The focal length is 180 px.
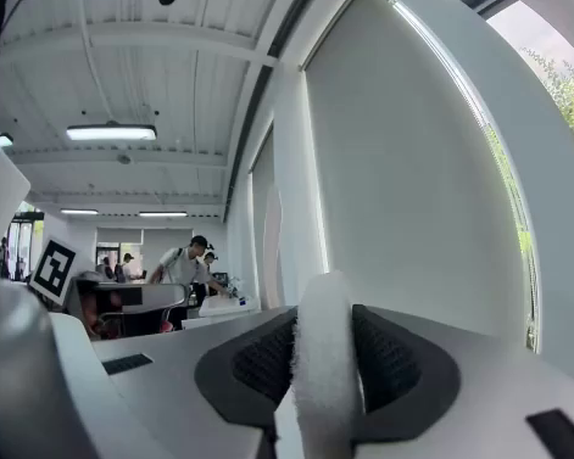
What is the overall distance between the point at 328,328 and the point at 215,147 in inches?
121.54

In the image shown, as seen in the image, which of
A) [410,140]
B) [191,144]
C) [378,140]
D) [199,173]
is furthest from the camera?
[199,173]

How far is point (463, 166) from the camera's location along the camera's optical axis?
0.306m

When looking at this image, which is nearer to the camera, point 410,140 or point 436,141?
point 436,141

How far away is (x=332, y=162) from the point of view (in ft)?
2.813

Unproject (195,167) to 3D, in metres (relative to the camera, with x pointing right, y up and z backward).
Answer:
(-1.504, 0.966, -2.844)

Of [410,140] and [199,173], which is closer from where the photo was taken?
[410,140]

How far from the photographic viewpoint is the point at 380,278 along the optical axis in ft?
1.941

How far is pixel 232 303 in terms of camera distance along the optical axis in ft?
5.799

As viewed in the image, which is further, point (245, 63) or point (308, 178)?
point (245, 63)

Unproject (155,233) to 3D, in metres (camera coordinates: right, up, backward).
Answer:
(-4.097, -0.168, -5.385)

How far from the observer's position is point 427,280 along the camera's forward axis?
1.388ft

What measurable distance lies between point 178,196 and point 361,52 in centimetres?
460.2

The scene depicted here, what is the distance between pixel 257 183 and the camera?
2334 millimetres

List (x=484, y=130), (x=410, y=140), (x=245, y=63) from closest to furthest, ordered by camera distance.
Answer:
(x=484, y=130) → (x=410, y=140) → (x=245, y=63)

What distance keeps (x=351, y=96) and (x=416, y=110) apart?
1.272 ft

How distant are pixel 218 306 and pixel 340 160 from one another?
1659 mm

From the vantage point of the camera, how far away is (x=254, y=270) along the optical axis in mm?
2585

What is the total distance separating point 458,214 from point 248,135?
7.936ft

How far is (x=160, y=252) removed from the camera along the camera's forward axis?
17.565ft

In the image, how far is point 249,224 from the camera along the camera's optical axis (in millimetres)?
2640

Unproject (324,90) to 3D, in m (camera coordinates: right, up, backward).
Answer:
(0.190, 0.819, -0.901)

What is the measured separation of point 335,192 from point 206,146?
2.531 metres
